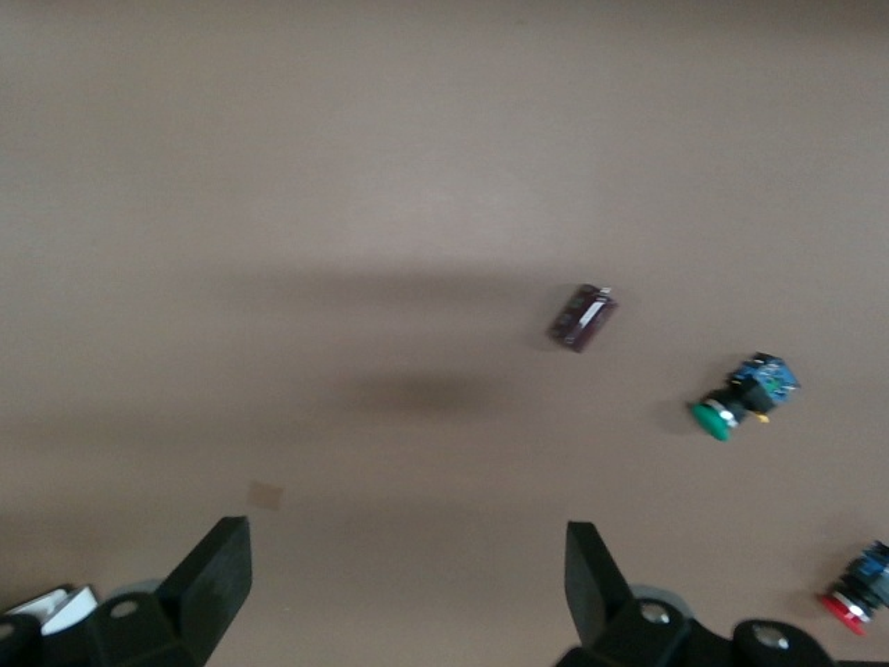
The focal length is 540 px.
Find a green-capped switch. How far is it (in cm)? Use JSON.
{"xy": [736, 396], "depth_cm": 44.2}
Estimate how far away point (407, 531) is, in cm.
48.6
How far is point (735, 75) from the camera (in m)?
0.416
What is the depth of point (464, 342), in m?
0.455
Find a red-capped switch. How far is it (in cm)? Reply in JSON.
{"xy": [853, 598], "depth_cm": 47.8}
